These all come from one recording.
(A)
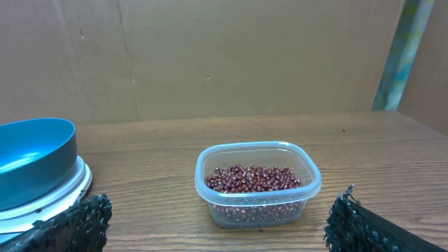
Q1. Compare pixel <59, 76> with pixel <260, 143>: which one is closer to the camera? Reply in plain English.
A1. Pixel <260, 143> sits closer.

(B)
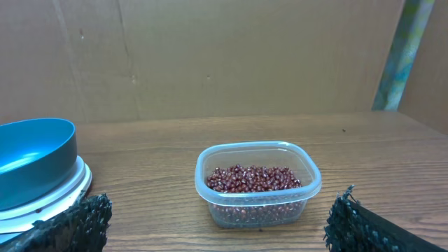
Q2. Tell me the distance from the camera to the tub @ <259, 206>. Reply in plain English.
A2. 0.25 metres.

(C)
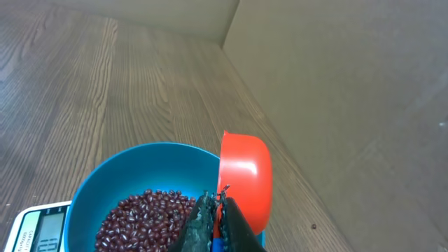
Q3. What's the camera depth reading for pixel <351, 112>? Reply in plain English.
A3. It's 0.38 metres away.

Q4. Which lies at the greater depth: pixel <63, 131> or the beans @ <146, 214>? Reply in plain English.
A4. That would be pixel <63, 131>.

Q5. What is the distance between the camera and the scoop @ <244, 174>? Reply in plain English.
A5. I'd say 0.11 metres.

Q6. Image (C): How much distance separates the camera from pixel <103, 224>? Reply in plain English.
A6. The depth is 0.22 metres.

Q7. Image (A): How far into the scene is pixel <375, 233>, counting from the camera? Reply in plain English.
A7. Somewhere near 0.07 metres.

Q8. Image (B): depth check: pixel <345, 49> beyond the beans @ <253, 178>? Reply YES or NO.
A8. YES

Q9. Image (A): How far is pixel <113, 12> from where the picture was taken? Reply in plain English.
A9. 0.51 metres from the camera.

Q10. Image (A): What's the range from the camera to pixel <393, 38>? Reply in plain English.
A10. About 0.57 metres.

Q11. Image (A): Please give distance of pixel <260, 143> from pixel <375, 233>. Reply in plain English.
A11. It's about 0.28 metres.

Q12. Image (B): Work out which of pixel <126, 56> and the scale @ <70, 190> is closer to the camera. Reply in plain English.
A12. I'd say the scale @ <70, 190>.

